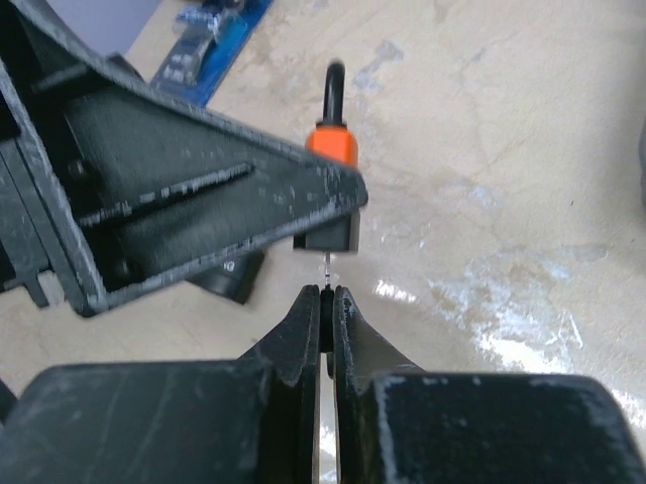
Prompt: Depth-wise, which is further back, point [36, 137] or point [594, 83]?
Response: point [594, 83]

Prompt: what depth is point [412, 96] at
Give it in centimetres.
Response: 34.4

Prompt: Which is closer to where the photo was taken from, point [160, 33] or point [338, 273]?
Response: point [338, 273]

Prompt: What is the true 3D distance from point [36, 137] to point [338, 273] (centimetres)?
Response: 23.4

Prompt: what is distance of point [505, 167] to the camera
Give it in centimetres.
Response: 29.7

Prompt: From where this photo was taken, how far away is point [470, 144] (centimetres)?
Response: 31.2

